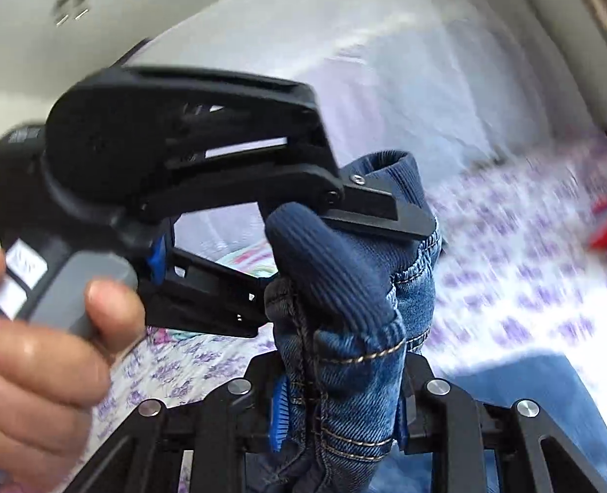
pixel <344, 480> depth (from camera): 3.2 inches
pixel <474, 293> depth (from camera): 14.4 inches
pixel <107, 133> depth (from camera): 2.7 inches
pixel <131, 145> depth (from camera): 2.9 inches
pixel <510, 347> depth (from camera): 9.0 inches
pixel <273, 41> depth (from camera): 33.9 inches
